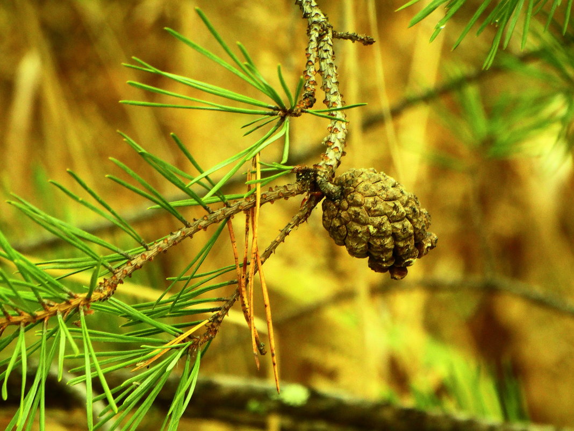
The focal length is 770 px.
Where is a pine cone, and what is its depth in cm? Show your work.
Location: (378, 221)
Opposite edges: (332, 182), (421, 256)
Apparent size = √((421 - 332)² + (256 - 182)²) = 116 px
Real size ≈ 4.0 cm
Distance = focal length · real size / apparent size = 770 · 4.0 / 116 = 26.6 cm
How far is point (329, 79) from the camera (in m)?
0.267
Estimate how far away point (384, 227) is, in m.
0.264
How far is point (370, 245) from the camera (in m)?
0.268
